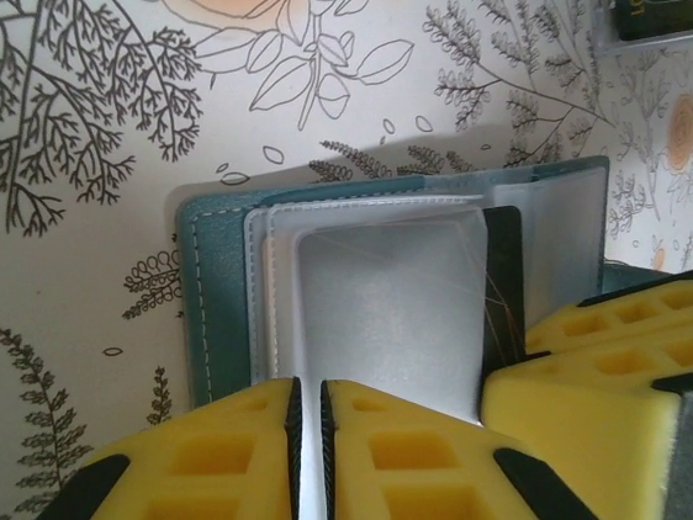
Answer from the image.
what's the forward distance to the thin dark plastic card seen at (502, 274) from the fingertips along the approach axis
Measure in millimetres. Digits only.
32
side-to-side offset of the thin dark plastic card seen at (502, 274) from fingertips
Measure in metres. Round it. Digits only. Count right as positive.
0.05
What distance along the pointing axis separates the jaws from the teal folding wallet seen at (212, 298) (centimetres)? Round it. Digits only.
1
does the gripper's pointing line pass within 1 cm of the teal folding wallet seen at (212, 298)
No
